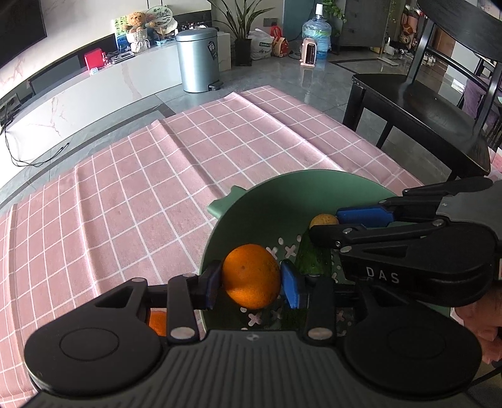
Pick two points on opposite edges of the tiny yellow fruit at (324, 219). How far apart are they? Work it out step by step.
True size ≈ 2.3 cm
Edges: (310, 221), (336, 218)
Apparent size = √((336 − 310)² + (221 − 218)²) = 26 px
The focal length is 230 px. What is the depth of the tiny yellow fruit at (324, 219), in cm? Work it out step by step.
Distance from the camera = focal length × true size / apparent size = 230 × 2.3 / 26 = 20.3 cm
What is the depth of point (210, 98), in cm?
128.0
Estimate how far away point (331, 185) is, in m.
0.21
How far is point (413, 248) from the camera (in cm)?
9.0
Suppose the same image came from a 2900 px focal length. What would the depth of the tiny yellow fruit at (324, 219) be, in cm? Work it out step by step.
Distance from the camera = focal length × true size / apparent size = 2900 × 2.3 / 26 = 256.5 cm
